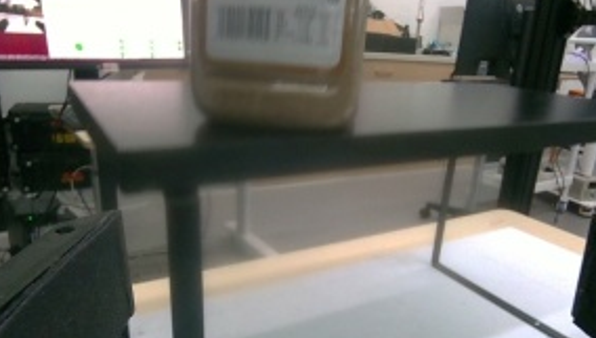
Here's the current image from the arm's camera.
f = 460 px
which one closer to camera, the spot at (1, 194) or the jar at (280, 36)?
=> jar at (280, 36)
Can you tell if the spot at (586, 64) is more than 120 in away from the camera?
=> No
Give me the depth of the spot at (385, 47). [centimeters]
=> 307.0
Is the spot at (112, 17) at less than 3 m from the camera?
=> Yes
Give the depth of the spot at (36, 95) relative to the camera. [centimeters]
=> 270.5
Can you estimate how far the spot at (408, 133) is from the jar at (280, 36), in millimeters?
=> 68
